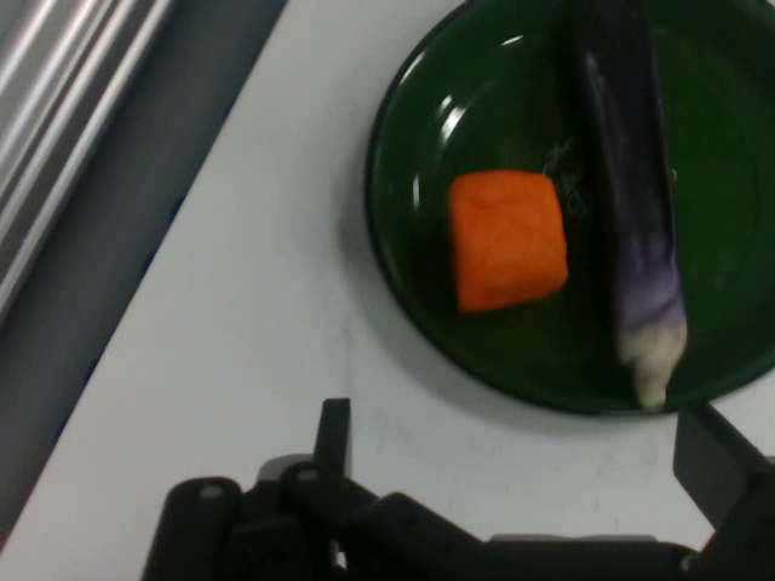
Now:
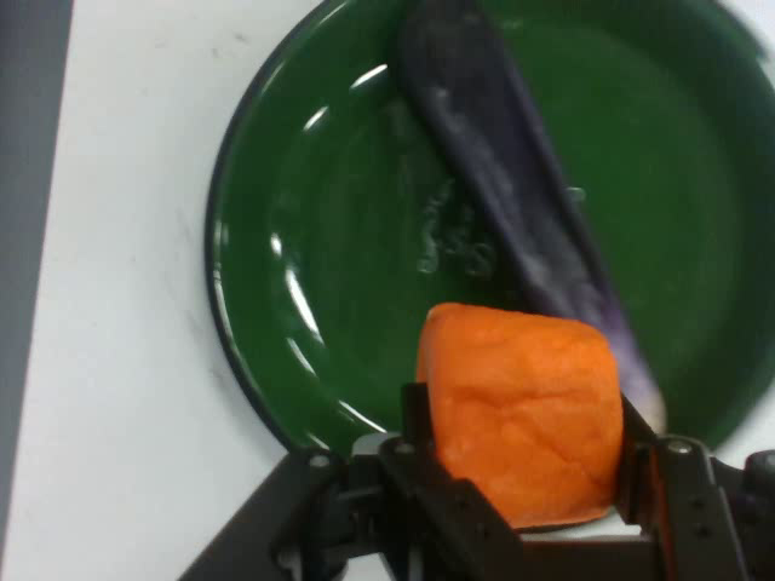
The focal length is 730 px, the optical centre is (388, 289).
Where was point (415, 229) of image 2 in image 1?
[535, 160]
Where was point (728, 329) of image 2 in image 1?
[758, 305]
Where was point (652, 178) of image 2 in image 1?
[732, 177]
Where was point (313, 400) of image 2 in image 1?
[413, 260]
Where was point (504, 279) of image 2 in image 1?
[592, 217]
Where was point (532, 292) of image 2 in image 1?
[615, 223]
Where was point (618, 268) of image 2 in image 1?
[685, 236]
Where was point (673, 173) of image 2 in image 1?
[750, 178]
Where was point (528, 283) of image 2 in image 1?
[614, 216]
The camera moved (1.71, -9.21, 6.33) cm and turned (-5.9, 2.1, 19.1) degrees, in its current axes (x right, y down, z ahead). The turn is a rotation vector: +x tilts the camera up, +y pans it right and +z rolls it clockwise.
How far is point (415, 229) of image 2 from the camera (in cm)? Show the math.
Match in image 1: (535, 160)
Lens distortion: small
Without the rotation = (535, 160) rotated by (5.9, -2.1, -19.1) degrees = (448, 45)
Disparity in y = 45 - 229 = -184 px
Pixels from centre = 45 - 289 = -244 px
Depth = (focal length * move down - pixels from centre * move ahead) / disparity = (730 * (-9.21) - (-244) * 6.33) / (-184) = (-6723.3 - (-1544.52)) / (-184) = -5178.78 / (-184) = 28.1 cm
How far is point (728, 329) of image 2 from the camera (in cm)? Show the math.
Match in image 1: (758, 305)
Lens distortion: small
Without the rotation = (758, 305) rotated by (5.9, -2.1, -19.1) degrees = (702, 114)
Disparity in y = 114 - 329 = -215 px
Pixels from centre = 114 - 289 = -175 px
Depth = (focal length * move down - pixels from centre * move ahead) / disparity = (730 * (-9.21) - (-175) * 6.33) / (-215) = (-6723.3 - (-1107.75)) / (-215) = -5615.55 / (-215) = 26.1 cm
